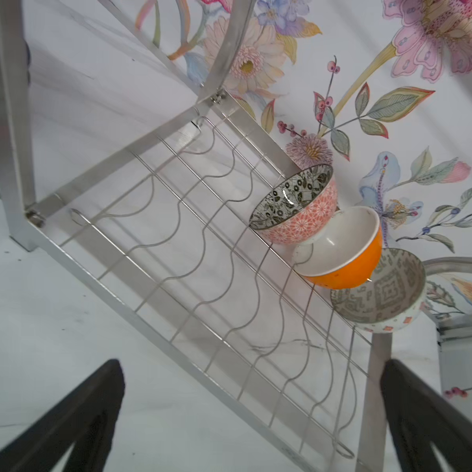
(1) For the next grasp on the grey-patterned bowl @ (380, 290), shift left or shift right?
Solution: Right.
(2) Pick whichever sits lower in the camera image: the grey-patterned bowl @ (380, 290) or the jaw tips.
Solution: The jaw tips.
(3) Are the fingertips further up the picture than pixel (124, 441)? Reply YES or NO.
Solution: YES.
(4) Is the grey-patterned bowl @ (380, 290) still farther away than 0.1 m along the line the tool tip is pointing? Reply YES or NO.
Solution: YES.
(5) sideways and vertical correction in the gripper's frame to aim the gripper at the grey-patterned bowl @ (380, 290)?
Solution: Right 0.181 m / down 0.155 m.
